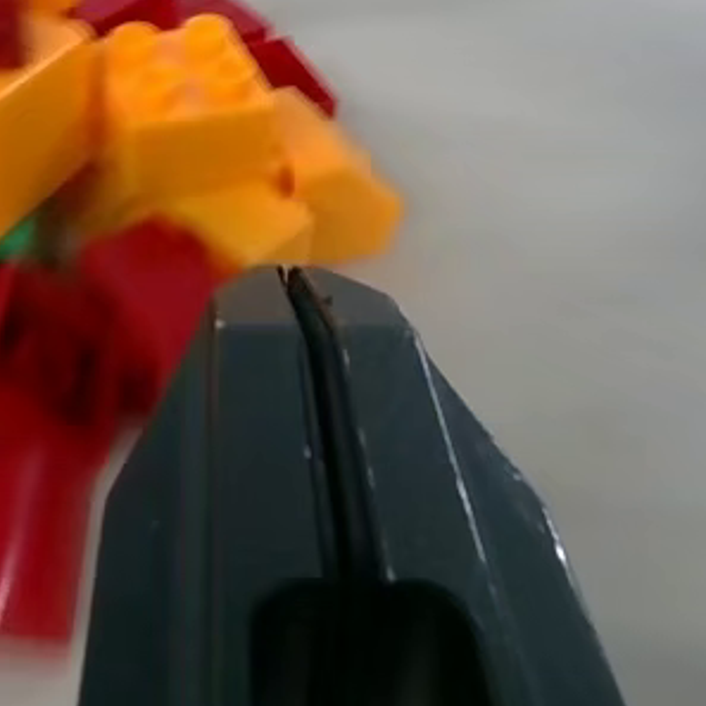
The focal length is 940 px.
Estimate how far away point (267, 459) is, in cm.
6.3
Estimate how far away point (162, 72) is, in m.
0.189
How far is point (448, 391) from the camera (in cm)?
7.2
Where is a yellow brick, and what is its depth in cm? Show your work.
Pixel: (326, 174)
Edges: (306, 98), (365, 256)
Apparent size = √((365 − 306)² + (256 − 98)²) = 169 px
Real size ≈ 3.9 cm
Distance = focal length × real size / apparent size = 940 × 3.9 / 169 = 21.7 cm
